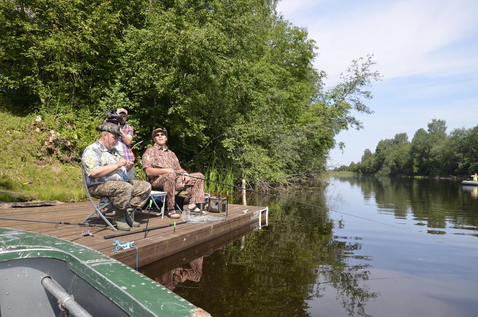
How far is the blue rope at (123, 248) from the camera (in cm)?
344.5
